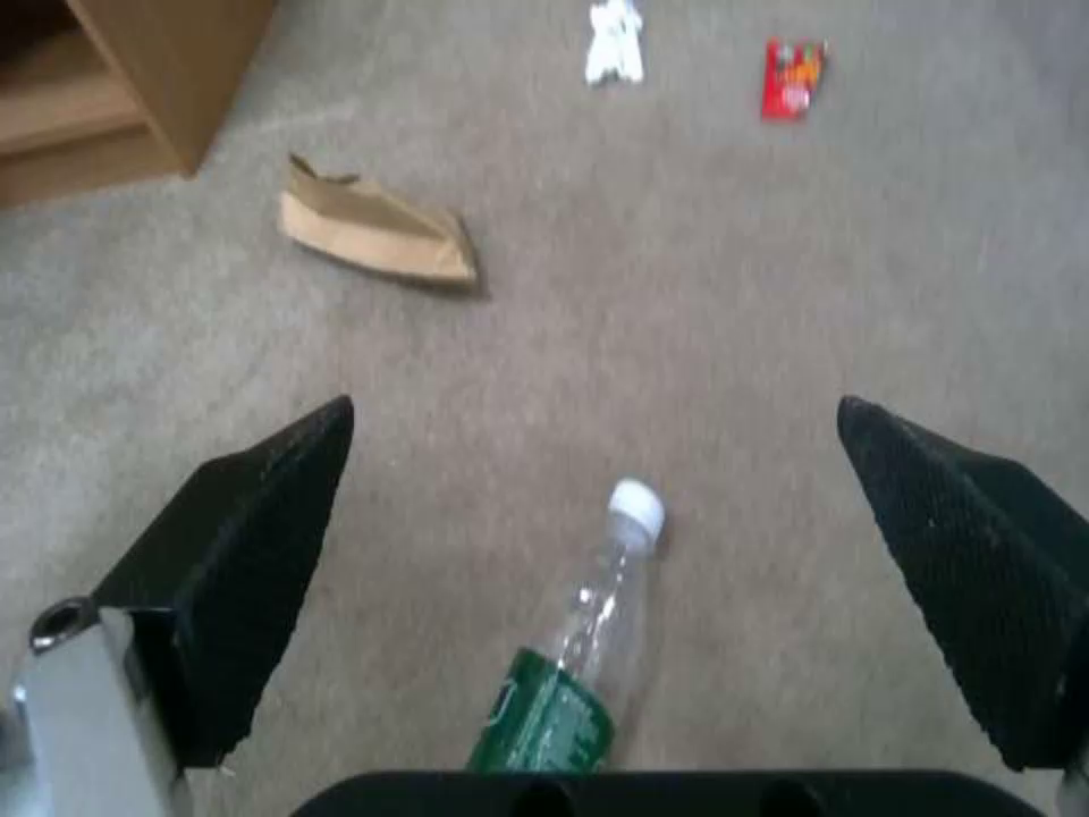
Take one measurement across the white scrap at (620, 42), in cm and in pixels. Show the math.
Actual size ≈ 5.2 cm
Edge pixels: (590, 42), (640, 42)
Apparent size = 640 − 590 = 50 px
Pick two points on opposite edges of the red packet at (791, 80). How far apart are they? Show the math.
Actual size ≈ 4.7 cm
Edge pixels: (763, 78), (820, 83)
Apparent size = √((820 − 763)² + (83 − 78)²) = 57 px
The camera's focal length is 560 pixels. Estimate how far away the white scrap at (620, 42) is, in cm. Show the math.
Distance from the camera = focal length × actual size ÷ apparent size = 560 × 5.2 ÷ 50 = 58.2 cm
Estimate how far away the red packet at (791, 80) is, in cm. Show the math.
Distance from the camera = focal length × actual size ÷ apparent size = 560 × 4.7 ÷ 57 = 46.2 cm
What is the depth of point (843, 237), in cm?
39.1
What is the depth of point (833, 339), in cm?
35.4
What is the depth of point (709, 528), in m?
0.318
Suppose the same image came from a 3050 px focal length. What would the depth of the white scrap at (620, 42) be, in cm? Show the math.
Distance from the camera = focal length × actual size ÷ apparent size = 3050 × 5.2 ÷ 50 = 317.2 cm
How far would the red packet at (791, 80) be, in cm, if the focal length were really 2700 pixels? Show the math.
Distance from the camera = focal length × actual size ÷ apparent size = 2700 × 4.7 ÷ 57 = 222.6 cm
